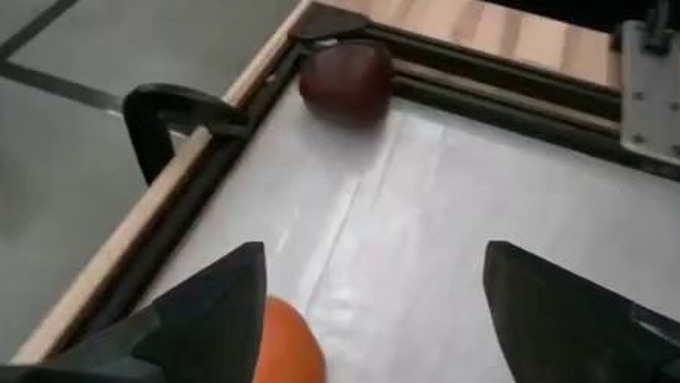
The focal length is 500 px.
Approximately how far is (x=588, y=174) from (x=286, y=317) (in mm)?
277

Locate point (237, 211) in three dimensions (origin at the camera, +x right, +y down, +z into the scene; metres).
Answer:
(-0.072, 0.014, 0.350)

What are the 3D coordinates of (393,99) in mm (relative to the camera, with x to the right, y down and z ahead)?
(46, -80, 433)

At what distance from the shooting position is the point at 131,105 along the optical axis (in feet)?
1.24

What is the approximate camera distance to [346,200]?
363mm

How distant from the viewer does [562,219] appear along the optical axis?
0.37 m

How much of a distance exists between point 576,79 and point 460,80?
10.1cm

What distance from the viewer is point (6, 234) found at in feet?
4.17

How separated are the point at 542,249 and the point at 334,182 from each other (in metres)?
0.15

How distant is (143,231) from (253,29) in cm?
168.9

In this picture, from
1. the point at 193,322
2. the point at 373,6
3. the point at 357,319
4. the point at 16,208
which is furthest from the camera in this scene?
the point at 16,208

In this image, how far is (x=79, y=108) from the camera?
5.104 feet

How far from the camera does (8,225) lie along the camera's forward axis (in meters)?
1.29

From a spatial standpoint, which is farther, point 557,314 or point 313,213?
point 313,213

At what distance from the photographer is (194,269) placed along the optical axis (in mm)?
320

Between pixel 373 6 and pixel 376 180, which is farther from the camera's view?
pixel 373 6

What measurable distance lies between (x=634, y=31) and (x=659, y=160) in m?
0.17

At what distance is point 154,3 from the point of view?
1929 millimetres

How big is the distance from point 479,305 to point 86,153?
1416 millimetres

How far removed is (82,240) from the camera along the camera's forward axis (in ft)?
4.19

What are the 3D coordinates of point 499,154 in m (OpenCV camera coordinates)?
(0.127, -0.030, 0.401)

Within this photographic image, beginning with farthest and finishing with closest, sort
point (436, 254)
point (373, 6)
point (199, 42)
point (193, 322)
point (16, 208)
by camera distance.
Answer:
point (199, 42)
point (16, 208)
point (373, 6)
point (436, 254)
point (193, 322)

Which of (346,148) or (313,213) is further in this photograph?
(346,148)
